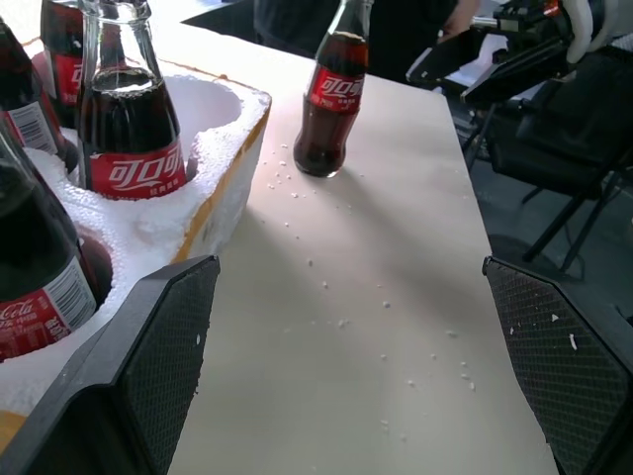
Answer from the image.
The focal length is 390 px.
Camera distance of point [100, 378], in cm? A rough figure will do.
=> 6 cm, roughly.
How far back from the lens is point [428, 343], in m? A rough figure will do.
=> That's 0.28 m.
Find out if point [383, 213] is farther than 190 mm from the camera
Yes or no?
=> Yes
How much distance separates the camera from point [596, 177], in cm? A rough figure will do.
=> About 111 cm.
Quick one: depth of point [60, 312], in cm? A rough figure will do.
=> Estimated at 14 cm.
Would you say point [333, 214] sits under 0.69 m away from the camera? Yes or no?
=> Yes
